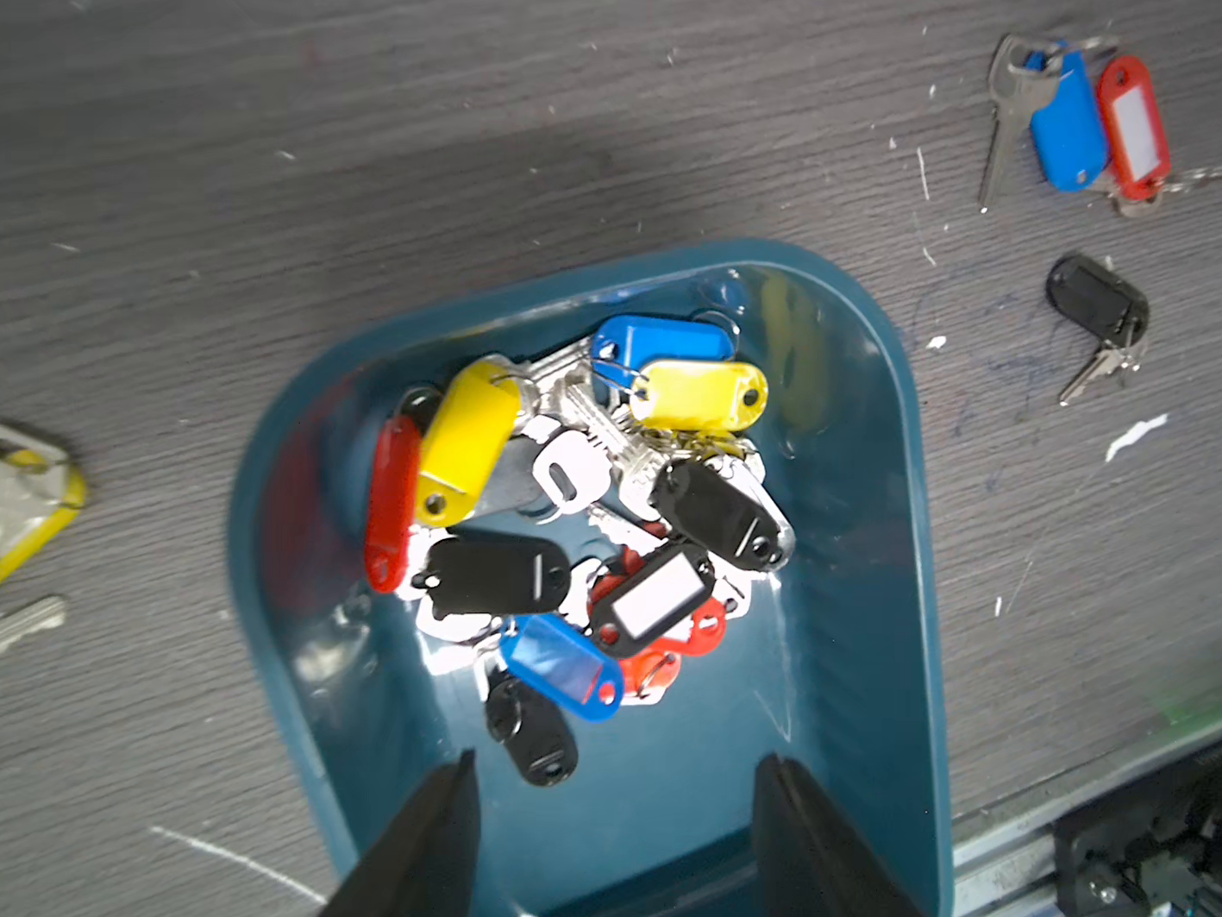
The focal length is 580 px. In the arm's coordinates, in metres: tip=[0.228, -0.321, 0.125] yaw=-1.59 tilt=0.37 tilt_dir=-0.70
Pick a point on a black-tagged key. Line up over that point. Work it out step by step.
Black-tagged key: at (708, 512)
Where the gripper would land: (530, 589)
Offset right in the picture ≈ 0.062 m
Offset up in the picture ≈ 0.018 m
Picture right, in the arm's axes = (cos(yaw), sin(yaw)) = (cos(-1.59), sin(-1.59)) = (-0.019, -1.000)
Picture up, in the arm's axes = (-sin(yaw), cos(yaw)) = (1.000, -0.019)
Move = offset right × picture right + offset up × picture up = 0.062 × (-0.019, -1.000) + 0.018 × (1.000, -0.019) = (0.017, -0.062) m
Goal = tip + move = (0.228, -0.321) + (0.017, -0.062) = (0.245, -0.383) m
Distance to move = √(0.017² + (-0.062)²) = 0.064 m
Already lined up (within 0.02 m)? 0.064 ≥ 0.02, so no
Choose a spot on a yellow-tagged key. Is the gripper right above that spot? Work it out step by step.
Yellow-tagged key: at (686, 393)
Where the gripper would land: (530, 589)
Offset right in the picture ≈ 0.051 m
Offset up in the picture ≈ 0.056 m
Picture right, in the arm's axes = (cos(yaw), sin(yaw)) = (cos(-1.59), sin(-1.59)) = (-0.019, -1.000)
Picture up, in the arm's axes = (-sin(yaw), cos(yaw)) = (1.000, -0.019)
Move = offset right × picture right + offset up × picture up = 0.051 × (-0.019, -1.000) + 0.056 × (1.000, -0.019) = (0.055, -0.052) m
Goal = tip + move = (0.228, -0.321) + (0.055, -0.052) = (0.283, -0.373) m
Distance to move = √(0.055² + (-0.052)²) = 0.076 m
Lined up (within 0.02 m)? 0.076 ≥ 0.02, so no
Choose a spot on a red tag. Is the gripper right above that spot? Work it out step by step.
Red tag: at (1128, 88)
Where the gripper would land: (530, 589)
Offset right in the picture ≈ 0.224 m
Offset up in the picture ≈ 0.157 m
Picture right, in the arm's axes = (cos(yaw), sin(yaw)) = (cos(-1.59), sin(-1.59)) = (-0.019, -1.000)
Picture up, in the arm's axes = (-sin(yaw), cos(yaw)) = (1.000, -0.019)
Move = offset right × picture right + offset up × picture up = 0.224 × (-0.019, -1.000) + 0.157 × (1.000, -0.019) = (0.153, -0.227) m
Goal = tip + move = (0.228, -0.321) + (0.153, -0.227) = (0.381, -0.548) m
Distance to move = √(0.153² + (-0.227)²) = 0.274 m
Lined up (within 0.02 m)? 0.274 ≥ 0.02, so no
